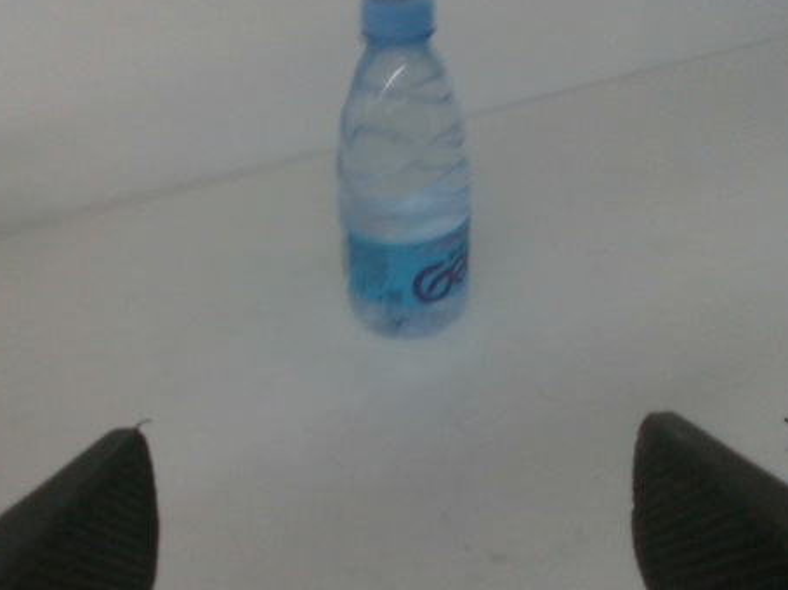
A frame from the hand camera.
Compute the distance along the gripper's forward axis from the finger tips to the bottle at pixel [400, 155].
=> Still 9.6 inches.
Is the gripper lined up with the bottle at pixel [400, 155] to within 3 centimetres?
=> Yes.
